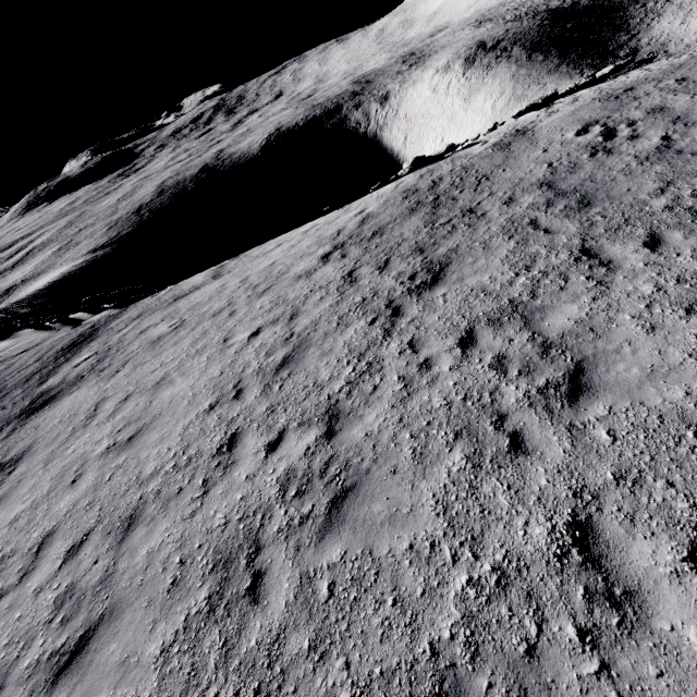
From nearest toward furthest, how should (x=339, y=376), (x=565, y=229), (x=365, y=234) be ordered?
(x=339, y=376), (x=565, y=229), (x=365, y=234)

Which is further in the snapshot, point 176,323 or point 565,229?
point 176,323

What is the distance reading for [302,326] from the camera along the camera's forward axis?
9164mm

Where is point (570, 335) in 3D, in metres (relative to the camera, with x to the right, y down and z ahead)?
(3.74, -0.21, 5.88)

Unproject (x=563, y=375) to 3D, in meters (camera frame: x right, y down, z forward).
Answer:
(3.33, 0.41, 5.40)

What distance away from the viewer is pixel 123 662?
15.3 ft

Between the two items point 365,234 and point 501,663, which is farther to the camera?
point 365,234

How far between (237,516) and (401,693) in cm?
326

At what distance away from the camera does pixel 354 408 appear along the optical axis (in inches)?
253

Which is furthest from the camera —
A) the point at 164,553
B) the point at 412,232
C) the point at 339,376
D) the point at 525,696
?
the point at 412,232

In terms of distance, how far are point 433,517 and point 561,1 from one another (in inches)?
4281

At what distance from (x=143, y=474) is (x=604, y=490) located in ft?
26.1

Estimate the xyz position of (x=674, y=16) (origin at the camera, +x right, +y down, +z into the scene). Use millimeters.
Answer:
(49312, -50135, 52688)

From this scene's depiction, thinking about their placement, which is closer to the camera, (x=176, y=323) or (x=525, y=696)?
(x=525, y=696)

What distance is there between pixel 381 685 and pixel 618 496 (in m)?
3.32

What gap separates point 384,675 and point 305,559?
159 cm

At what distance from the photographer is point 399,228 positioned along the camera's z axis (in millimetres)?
11430

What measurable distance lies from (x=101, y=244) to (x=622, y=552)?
93.5 meters

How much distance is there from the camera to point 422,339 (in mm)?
7145

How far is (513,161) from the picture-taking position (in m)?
12.0

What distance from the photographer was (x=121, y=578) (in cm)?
560

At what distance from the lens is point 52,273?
69.1 metres

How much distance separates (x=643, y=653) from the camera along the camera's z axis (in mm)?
3119
